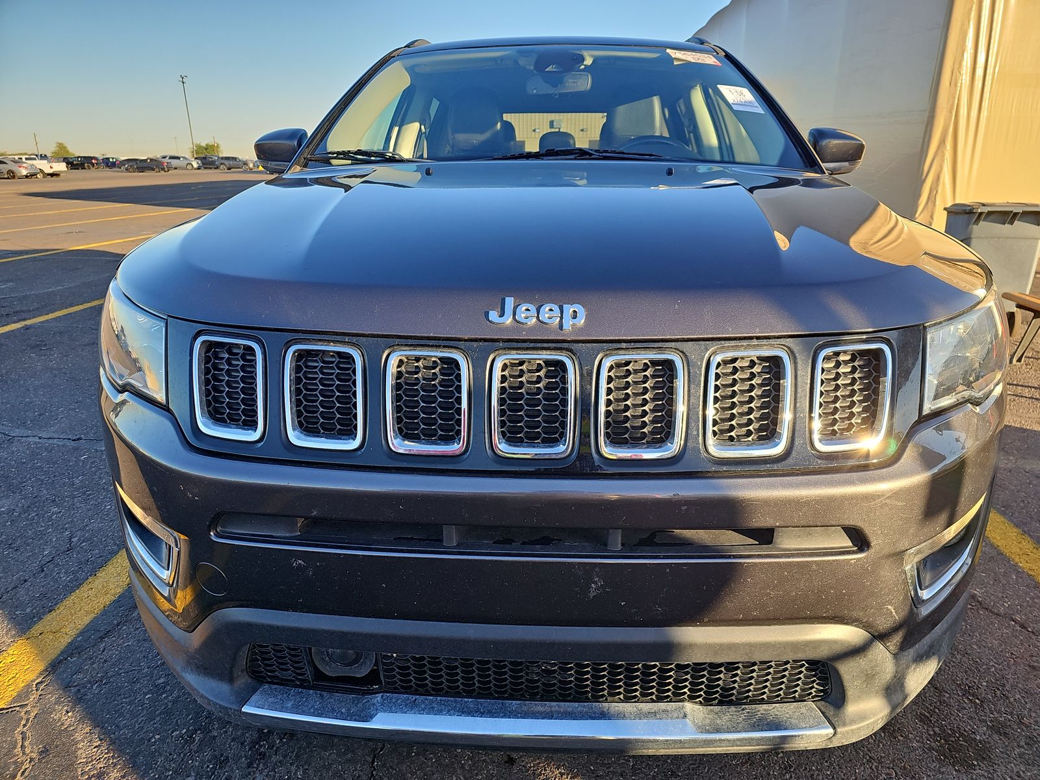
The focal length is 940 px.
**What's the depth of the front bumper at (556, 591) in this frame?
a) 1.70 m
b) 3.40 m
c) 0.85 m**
a) 1.70 m

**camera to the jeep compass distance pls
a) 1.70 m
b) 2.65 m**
a) 1.70 m

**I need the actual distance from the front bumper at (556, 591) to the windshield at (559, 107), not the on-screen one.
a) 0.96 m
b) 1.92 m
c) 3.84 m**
b) 1.92 m

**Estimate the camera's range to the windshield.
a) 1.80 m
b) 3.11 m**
b) 3.11 m

